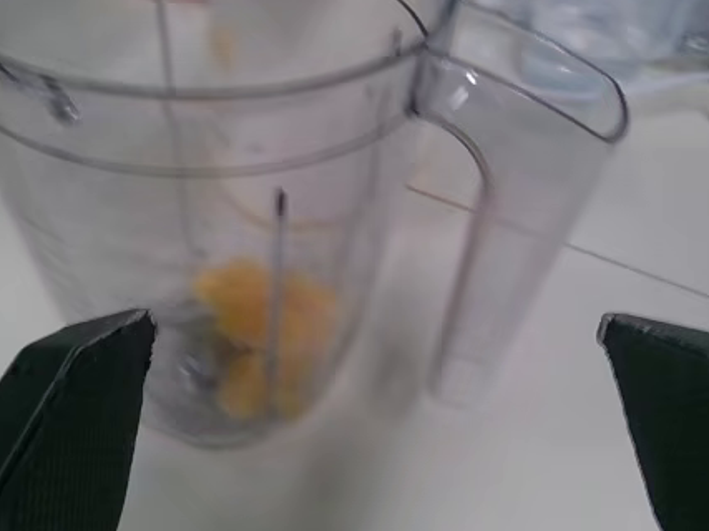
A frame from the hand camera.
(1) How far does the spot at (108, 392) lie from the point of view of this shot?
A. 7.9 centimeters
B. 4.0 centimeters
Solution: A
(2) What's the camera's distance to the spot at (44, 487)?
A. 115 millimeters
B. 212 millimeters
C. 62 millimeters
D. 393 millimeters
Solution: C
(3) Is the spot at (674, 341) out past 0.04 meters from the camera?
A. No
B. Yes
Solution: B
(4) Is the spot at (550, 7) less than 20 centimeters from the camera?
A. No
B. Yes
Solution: A
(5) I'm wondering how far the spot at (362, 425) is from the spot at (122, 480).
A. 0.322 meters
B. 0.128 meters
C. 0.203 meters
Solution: C
